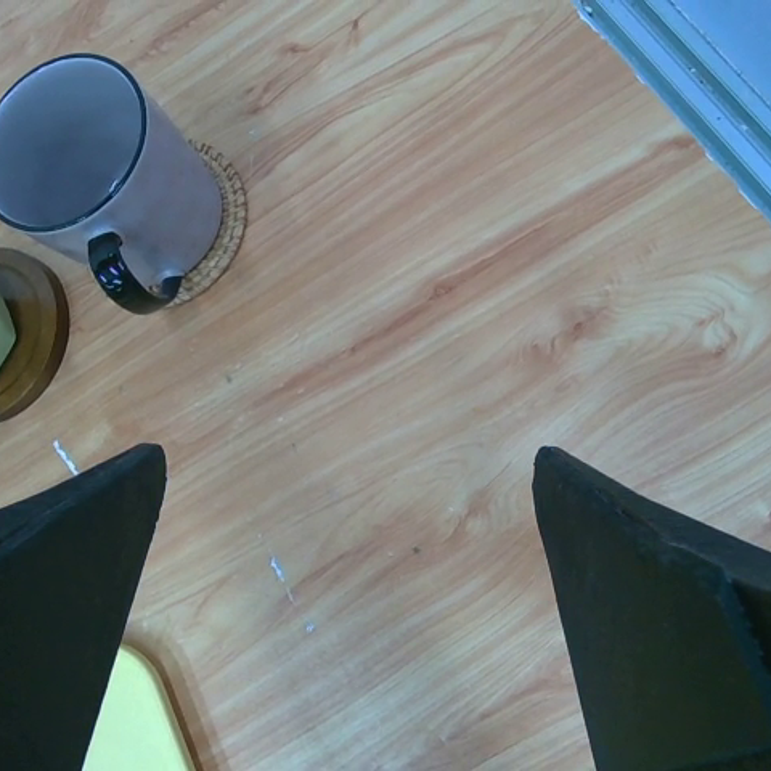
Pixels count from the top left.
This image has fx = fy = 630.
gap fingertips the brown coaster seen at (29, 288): 31 cm
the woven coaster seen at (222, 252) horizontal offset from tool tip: left: 8 cm
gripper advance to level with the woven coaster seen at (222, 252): 20 cm
